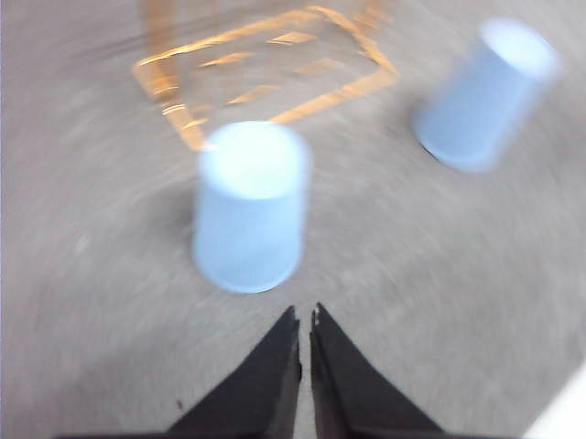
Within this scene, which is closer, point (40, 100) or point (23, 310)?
point (23, 310)

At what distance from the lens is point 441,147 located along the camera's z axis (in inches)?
15.83

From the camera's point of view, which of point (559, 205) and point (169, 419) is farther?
point (559, 205)

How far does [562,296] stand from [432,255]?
0.364ft

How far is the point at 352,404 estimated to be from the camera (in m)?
0.075

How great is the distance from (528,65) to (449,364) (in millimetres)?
235

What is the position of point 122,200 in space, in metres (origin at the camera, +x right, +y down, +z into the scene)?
(-0.150, -0.015, 0.342)

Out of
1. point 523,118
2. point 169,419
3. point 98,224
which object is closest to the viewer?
point 169,419

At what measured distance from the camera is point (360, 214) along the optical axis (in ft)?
1.199

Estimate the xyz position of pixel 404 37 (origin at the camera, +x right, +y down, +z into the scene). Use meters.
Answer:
(0.120, -0.219, 0.504)

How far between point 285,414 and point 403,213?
1.005 feet

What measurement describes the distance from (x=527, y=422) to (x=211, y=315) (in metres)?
0.234

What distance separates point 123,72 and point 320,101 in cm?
19.7

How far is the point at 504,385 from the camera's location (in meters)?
0.301

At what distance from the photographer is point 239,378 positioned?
0.083 m

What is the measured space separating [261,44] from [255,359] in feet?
1.428

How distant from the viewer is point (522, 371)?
0.308m

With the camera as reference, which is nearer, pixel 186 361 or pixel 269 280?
pixel 186 361

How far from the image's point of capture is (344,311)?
0.317 metres

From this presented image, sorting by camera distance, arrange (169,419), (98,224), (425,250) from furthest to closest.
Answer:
(425,250) > (98,224) > (169,419)

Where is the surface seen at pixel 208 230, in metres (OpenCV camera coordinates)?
(-0.063, 0.007, 0.271)

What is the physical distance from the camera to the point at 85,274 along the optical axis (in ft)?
1.005

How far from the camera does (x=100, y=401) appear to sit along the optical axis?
0.871ft
